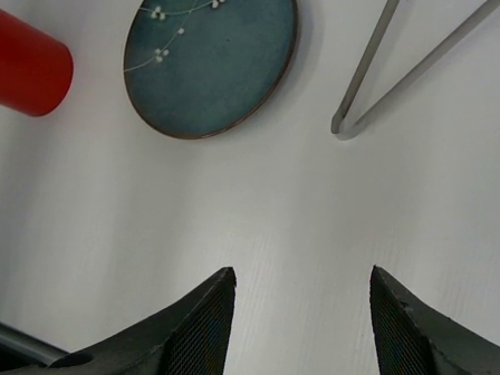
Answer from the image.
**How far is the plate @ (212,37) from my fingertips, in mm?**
About 397 millimeters straight-line.

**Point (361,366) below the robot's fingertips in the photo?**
Yes.

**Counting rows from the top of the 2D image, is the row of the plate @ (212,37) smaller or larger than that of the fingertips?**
The row number is smaller for the plate @ (212,37).

